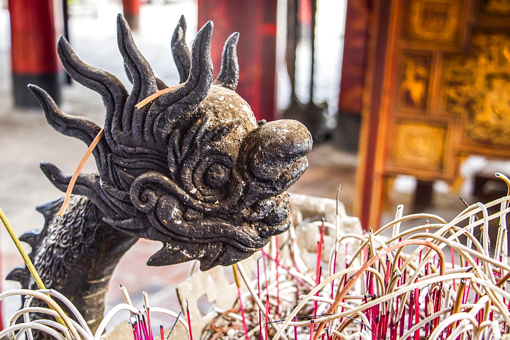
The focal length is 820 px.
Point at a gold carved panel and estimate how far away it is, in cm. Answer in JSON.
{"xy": [419, 145], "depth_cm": 287.9}
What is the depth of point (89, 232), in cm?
141.3
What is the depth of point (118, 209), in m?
1.344
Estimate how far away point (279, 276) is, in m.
1.831
